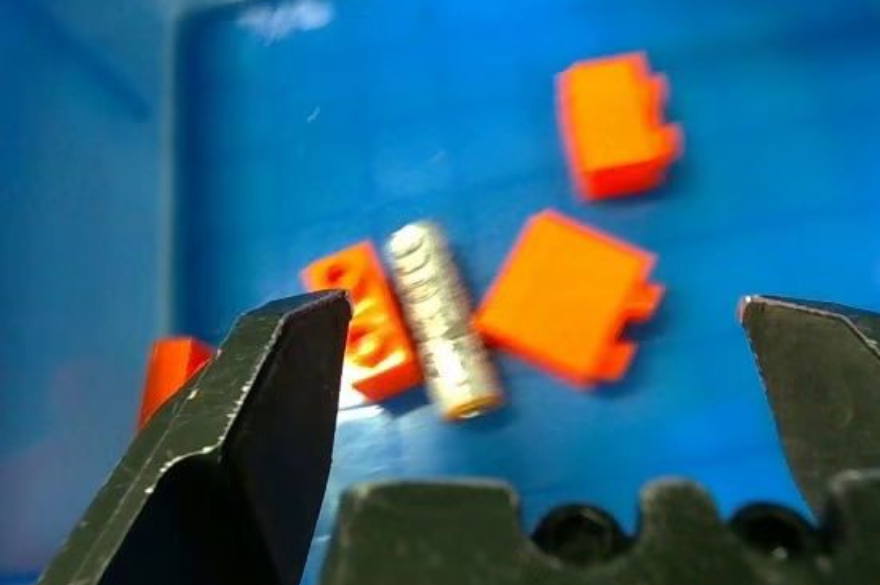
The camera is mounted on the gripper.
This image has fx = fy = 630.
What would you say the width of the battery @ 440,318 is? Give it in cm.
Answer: 1.6 cm
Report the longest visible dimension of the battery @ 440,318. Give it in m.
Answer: 0.051 m
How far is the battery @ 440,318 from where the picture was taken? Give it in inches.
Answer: 6.0 in
